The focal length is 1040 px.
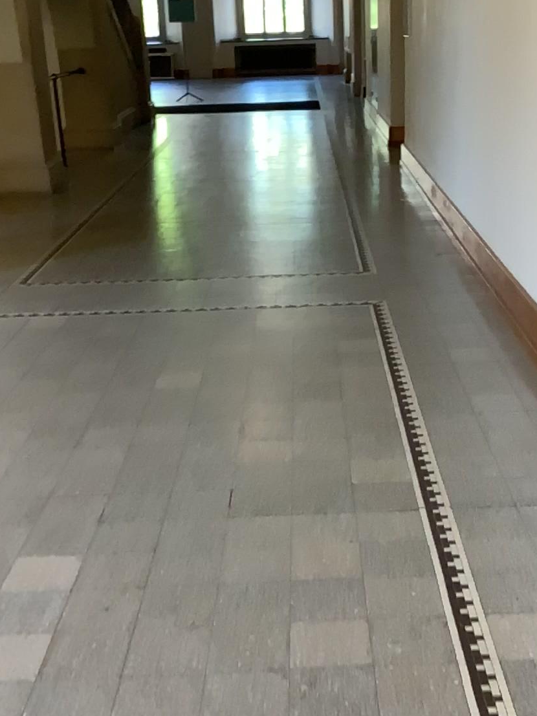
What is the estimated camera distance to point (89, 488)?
3486 mm

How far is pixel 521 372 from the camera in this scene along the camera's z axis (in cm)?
438

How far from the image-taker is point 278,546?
3037mm

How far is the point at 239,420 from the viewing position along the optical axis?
401 centimetres

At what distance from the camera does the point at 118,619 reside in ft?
8.90

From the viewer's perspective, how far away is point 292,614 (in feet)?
8.82

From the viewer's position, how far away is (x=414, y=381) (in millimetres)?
4313

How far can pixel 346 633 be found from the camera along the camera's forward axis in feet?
8.49

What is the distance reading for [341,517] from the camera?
3194 millimetres
